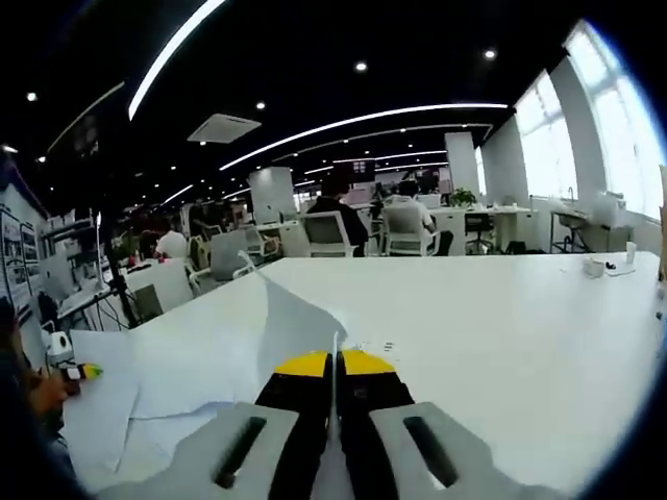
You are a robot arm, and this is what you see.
Prompt: the depth at the spot at pixel (273, 215)?
[A] 74.8 feet
[B] 36.6 feet
[C] 17.9 feet
Response: C

Prompt: Could you estimate how far the spot at pixel (252, 167) is from the camera?
[A] 17.4 feet
[B] 9.2 feet
Response: A

Prompt: Which of the spot at pixel (392, 241) and the spot at pixel (466, 174) is at the greater distance from the camera?
[A] the spot at pixel (392, 241)
[B] the spot at pixel (466, 174)
Response: B

